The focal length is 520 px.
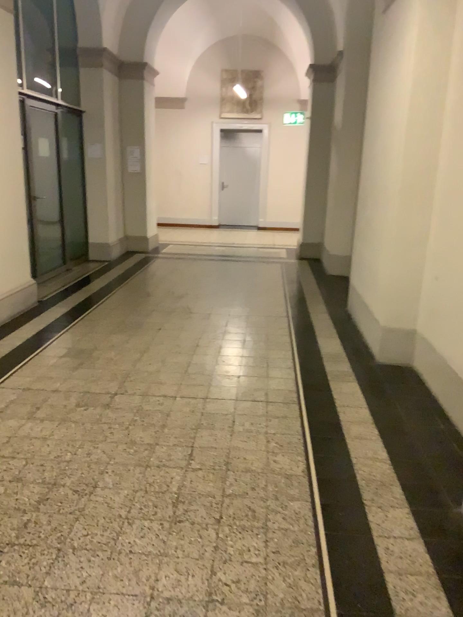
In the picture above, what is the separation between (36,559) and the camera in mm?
1955

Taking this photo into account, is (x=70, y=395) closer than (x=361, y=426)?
No

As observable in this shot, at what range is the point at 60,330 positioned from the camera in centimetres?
456

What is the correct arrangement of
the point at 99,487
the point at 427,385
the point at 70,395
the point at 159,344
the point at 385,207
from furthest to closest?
the point at 159,344, the point at 385,207, the point at 427,385, the point at 70,395, the point at 99,487

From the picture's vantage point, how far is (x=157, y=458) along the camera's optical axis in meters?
2.65

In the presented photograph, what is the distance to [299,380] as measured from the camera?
365 centimetres

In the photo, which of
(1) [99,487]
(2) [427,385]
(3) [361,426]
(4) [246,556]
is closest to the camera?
(4) [246,556]

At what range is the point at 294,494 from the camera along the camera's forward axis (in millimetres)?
2377

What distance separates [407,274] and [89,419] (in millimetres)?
2446

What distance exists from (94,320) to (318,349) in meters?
2.12

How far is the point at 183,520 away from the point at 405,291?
2.46 metres

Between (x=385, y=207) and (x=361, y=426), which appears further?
(x=385, y=207)

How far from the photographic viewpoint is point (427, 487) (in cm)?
247

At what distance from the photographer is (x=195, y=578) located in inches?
74.3

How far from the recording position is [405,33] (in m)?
3.59

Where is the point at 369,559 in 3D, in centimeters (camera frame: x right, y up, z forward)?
(54, -100, 200)

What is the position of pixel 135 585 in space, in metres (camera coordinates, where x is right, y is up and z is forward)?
(-0.34, -1.02, 1.85)

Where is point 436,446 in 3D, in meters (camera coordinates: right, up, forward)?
(1.13, -0.79, 2.84)

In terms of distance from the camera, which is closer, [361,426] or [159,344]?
[361,426]

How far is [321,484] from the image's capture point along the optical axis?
2.46m

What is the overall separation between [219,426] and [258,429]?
223mm

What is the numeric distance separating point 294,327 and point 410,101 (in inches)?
84.7

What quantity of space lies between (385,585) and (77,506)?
4.27 ft
